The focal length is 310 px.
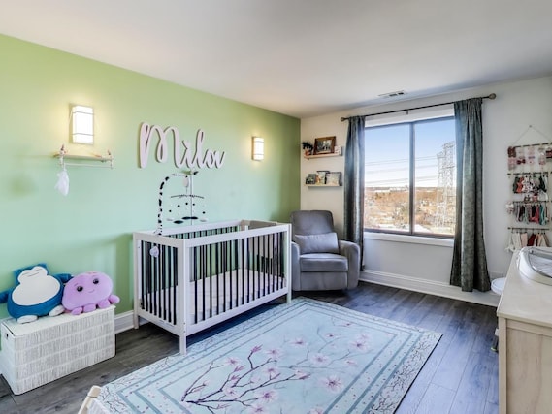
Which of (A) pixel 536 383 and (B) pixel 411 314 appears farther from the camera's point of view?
(B) pixel 411 314

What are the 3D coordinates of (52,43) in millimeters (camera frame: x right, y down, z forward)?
(-1625, -1197, 2322)

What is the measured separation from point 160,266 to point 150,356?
678 millimetres

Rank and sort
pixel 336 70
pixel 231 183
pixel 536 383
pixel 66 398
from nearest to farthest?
1. pixel 536 383
2. pixel 66 398
3. pixel 336 70
4. pixel 231 183

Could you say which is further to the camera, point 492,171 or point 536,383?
point 492,171

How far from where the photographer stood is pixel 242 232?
2.82m

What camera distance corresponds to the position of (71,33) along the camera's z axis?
2.17 meters

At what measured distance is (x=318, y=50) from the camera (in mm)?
2382

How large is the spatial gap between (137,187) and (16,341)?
56.1 inches

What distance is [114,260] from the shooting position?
9.19ft

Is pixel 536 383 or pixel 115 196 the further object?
pixel 115 196

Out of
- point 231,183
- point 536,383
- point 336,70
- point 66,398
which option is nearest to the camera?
point 536,383

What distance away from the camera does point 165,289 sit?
2.61 m

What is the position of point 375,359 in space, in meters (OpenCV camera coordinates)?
(0.74, 1.12, 2.24)

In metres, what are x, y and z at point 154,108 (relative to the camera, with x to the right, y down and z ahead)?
(-1.16, -0.95, 3.01)

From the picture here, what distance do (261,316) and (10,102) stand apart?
2619 millimetres

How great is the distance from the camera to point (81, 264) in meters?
2.60

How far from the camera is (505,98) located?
10.1 feet

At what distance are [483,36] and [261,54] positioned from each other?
1614 millimetres

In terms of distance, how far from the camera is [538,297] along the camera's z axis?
3.73ft

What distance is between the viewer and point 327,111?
13.9ft

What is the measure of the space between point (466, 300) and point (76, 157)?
407 cm

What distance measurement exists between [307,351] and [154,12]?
2.52 meters
